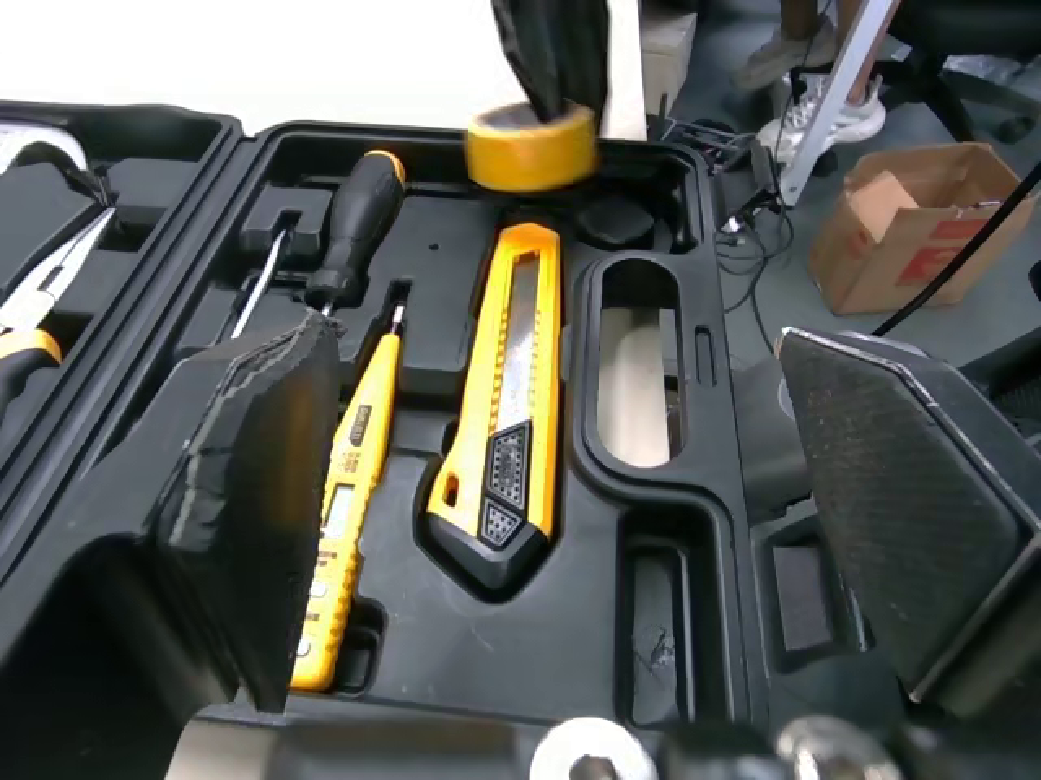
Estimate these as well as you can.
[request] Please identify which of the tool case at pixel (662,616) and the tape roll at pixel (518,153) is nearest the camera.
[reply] the tool case
